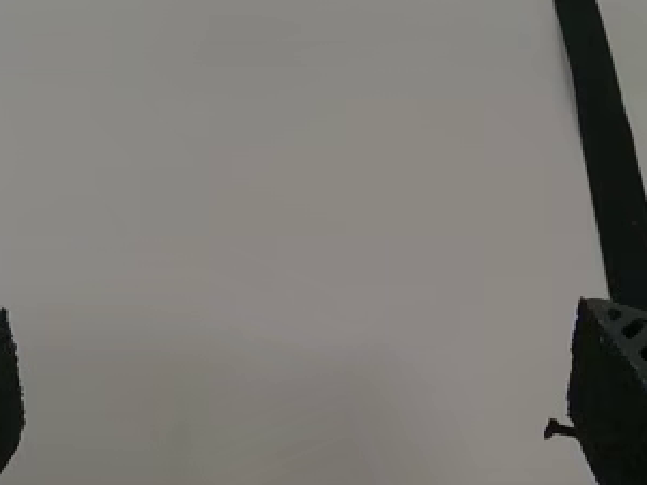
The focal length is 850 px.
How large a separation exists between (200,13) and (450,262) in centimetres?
22.5

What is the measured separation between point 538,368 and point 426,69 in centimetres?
19.2

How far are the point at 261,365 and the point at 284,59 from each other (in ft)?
0.65

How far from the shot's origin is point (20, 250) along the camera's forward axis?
0.37m

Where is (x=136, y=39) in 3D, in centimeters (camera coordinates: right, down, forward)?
(-10.1, -10.9, 47.4)

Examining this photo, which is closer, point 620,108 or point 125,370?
point 125,370

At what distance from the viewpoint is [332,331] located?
333 mm

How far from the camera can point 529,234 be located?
366mm

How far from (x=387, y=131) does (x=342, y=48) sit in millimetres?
72

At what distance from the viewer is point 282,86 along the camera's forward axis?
1.452 feet

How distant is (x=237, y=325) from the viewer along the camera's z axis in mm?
337

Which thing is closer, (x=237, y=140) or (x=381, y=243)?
(x=381, y=243)

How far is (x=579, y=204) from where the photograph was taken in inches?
14.88

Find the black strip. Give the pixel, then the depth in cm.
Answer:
(602,127), 41.3 cm

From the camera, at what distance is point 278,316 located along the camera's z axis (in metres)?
0.34

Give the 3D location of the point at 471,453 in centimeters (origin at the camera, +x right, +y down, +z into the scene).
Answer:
(5.3, 7.5, 29.4)

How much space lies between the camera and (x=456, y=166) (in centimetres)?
39.8

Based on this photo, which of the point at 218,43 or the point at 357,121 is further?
the point at 218,43
